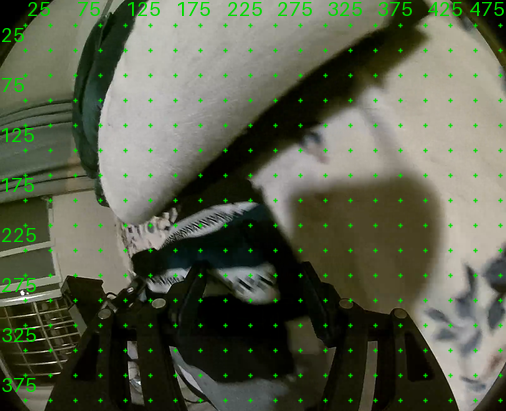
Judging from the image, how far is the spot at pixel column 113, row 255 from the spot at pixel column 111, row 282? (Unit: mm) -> Approximately 185mm.
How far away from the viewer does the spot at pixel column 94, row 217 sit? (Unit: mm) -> About 1034mm.
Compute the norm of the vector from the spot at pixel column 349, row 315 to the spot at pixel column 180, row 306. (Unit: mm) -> The distance is about 68mm.
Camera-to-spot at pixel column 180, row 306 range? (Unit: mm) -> The spot at pixel column 180, row 306 sits about 70mm away.
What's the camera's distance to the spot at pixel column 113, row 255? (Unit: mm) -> Somewhere near 1061mm.
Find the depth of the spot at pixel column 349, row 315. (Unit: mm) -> It's about 63mm away.
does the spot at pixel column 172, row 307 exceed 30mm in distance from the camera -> Yes
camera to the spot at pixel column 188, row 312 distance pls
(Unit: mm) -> I'd estimate 73mm.
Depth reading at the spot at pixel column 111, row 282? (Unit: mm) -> Roughly 1003mm.
